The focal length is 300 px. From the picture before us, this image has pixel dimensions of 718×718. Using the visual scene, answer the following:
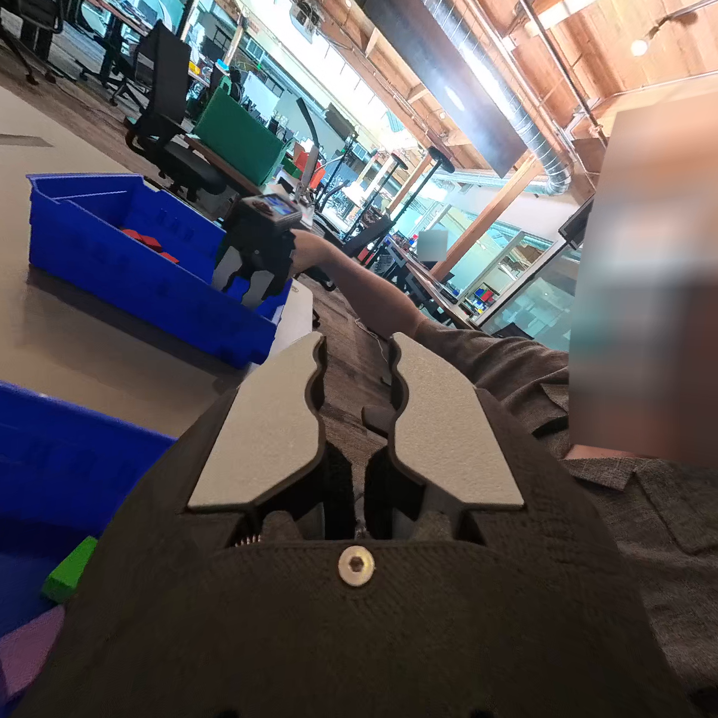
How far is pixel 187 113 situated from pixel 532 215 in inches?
196.08

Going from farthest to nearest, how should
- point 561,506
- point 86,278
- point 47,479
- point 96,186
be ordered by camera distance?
point 96,186 > point 86,278 > point 47,479 > point 561,506

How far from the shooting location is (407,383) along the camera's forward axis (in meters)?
0.096

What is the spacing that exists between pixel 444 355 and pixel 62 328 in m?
0.489

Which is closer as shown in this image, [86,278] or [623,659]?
[623,659]

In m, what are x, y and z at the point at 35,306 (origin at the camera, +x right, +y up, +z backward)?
(-0.340, 0.055, -0.316)

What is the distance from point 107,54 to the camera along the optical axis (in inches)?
135.04

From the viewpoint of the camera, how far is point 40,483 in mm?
190

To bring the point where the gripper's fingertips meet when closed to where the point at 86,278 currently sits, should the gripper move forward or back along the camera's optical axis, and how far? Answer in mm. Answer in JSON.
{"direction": "forward", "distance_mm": 215}

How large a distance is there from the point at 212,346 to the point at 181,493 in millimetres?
395

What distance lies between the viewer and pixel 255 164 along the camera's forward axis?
1.731 meters

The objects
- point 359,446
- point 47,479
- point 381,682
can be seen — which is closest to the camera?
point 381,682

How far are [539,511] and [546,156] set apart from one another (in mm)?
4639

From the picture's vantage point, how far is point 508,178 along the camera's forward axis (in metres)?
4.563

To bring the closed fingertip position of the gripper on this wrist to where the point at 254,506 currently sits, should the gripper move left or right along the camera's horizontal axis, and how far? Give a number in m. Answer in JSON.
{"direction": "left", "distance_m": 0.021}

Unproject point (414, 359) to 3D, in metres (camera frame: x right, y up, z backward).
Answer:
(0.020, 0.000, -0.107)

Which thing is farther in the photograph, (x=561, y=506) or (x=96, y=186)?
(x=96, y=186)

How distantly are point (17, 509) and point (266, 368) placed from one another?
0.759ft

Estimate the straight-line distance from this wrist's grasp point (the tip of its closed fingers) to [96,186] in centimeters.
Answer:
47.6

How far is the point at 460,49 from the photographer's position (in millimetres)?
2937

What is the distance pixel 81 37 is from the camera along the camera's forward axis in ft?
14.656

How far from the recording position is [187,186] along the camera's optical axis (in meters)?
2.005

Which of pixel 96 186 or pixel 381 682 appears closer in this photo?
pixel 381 682

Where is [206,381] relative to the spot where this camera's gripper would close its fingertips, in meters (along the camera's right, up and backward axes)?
(-0.198, -0.039, -0.250)

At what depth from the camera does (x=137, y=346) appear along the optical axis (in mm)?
363

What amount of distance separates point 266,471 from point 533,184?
5.301 m

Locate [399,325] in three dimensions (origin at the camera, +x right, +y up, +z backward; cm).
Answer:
(7.1, 6.0, -53.2)
